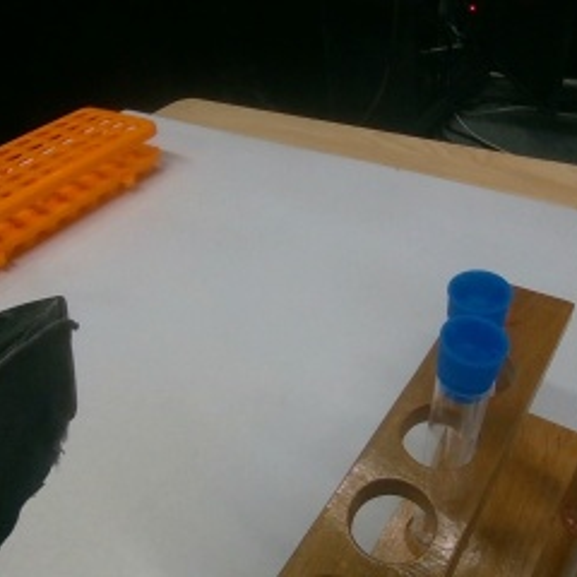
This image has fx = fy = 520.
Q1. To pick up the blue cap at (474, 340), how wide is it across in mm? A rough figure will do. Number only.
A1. 14

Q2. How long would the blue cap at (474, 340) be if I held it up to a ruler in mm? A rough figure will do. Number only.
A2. 21

